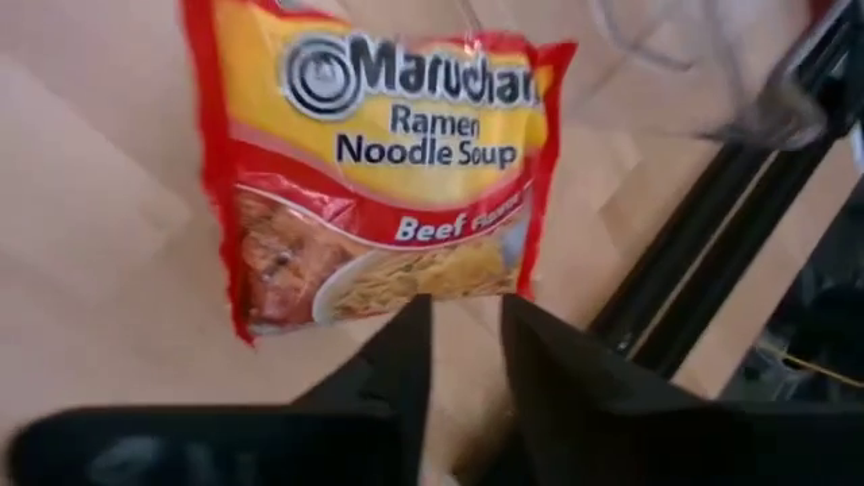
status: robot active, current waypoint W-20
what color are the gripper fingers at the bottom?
black
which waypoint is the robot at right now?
the robot is at waypoint W-20.
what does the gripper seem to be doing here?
reaching for a ramen packet
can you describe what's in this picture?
a red and yellow packet of maruchan beef ramen noodle soup lies on a light wooden surface in front of dark gripper fingers, with black rails and some blurry metallic items off to the right.
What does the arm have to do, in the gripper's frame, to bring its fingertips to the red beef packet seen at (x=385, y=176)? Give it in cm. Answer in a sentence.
The gripper-frame move from the fingertips to the red beef packet seen at (x=385, y=176) is 2.5 cm left, 2.5 cm up and 5.0 cm forward.
